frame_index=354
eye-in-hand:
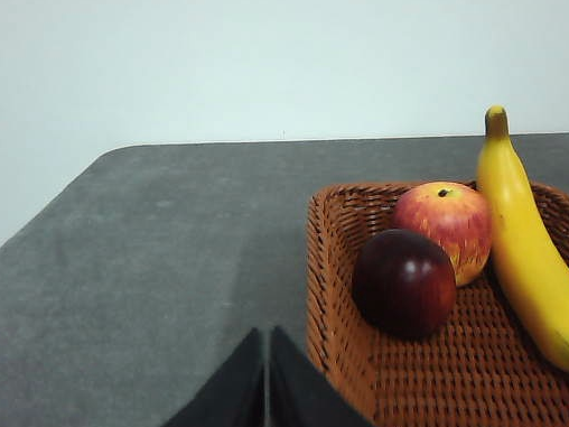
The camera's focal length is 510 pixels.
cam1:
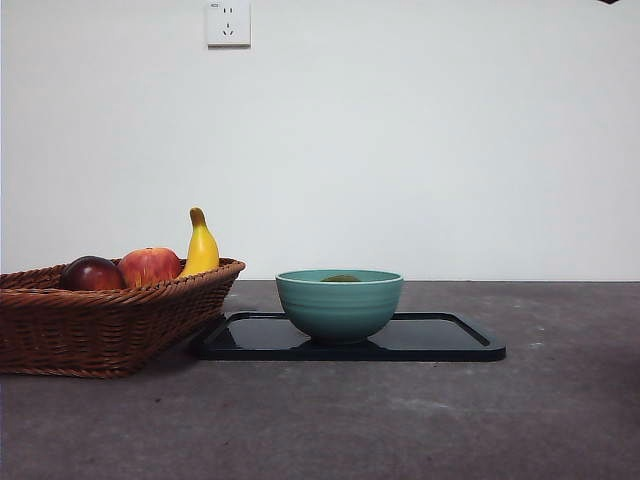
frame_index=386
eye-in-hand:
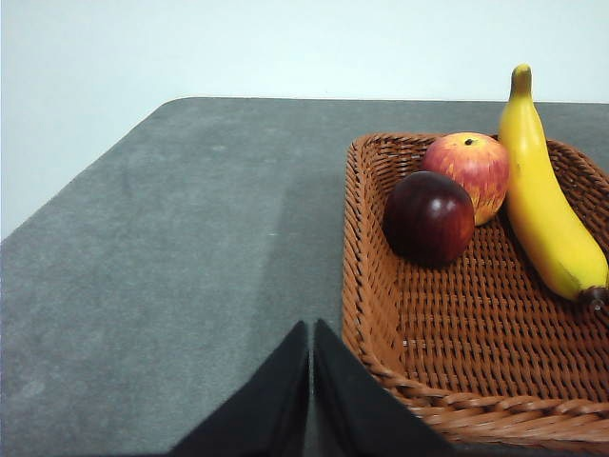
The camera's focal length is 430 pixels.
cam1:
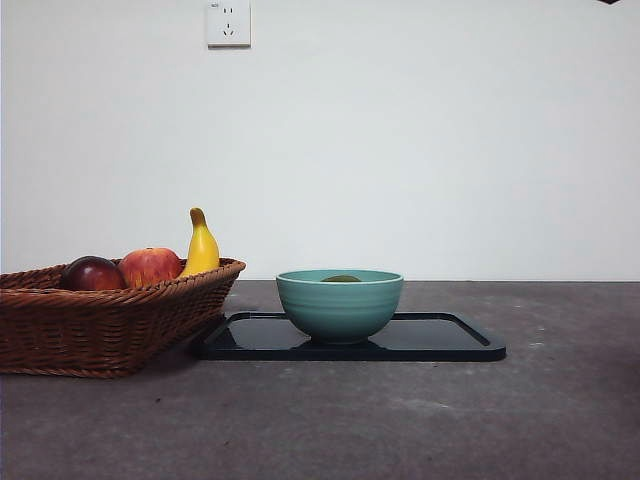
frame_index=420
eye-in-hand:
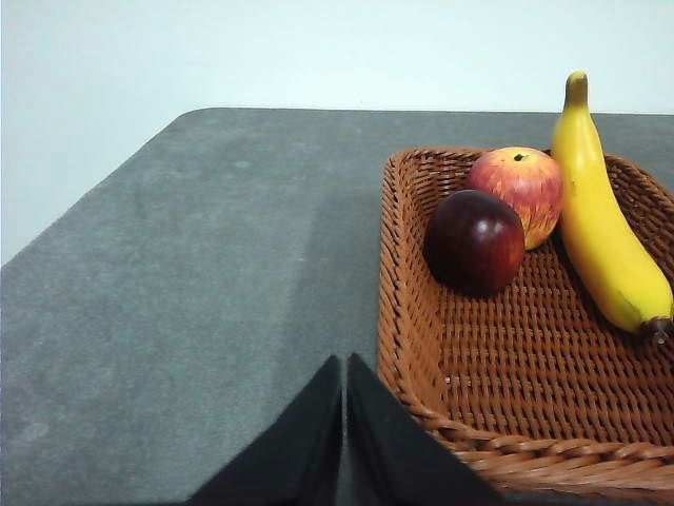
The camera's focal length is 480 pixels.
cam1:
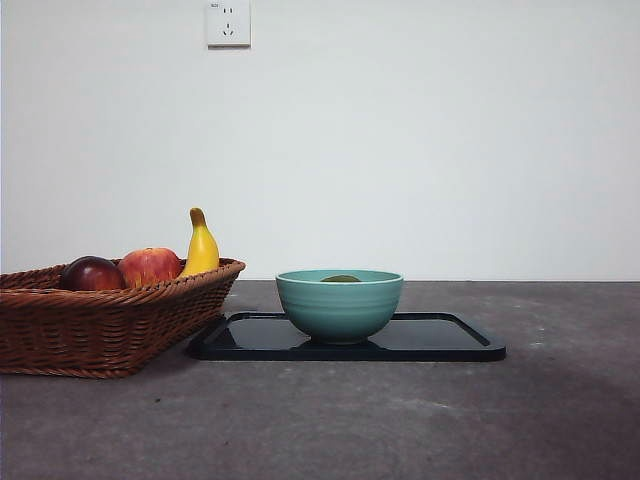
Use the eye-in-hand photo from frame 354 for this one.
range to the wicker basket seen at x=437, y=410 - 0.274 metres
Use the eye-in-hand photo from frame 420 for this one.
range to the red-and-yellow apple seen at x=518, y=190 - 0.325 metres
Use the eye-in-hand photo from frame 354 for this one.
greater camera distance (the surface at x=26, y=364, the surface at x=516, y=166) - the surface at x=516, y=166
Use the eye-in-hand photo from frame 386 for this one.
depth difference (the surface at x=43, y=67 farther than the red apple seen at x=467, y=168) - 0.368 metres
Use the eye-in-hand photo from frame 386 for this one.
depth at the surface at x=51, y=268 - 0.329 metres
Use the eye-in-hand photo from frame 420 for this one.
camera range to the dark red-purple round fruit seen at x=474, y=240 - 0.290 metres
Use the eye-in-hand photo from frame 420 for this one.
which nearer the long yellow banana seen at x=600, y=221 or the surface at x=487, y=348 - the surface at x=487, y=348
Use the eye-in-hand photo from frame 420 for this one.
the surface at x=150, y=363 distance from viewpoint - 0.277 metres
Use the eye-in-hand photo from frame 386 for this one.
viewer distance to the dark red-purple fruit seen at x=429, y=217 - 0.290 metres
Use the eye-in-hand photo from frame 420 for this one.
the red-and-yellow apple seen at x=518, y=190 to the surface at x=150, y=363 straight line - 0.258 metres
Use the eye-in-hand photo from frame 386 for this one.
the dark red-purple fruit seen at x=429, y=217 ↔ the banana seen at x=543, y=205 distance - 0.094 metres
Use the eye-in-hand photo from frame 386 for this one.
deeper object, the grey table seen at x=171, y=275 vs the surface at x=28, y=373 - the grey table seen at x=171, y=275
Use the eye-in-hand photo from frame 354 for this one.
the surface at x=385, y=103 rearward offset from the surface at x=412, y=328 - 0.388 metres
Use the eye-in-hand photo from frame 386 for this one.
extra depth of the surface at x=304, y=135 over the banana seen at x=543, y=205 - 0.252 metres
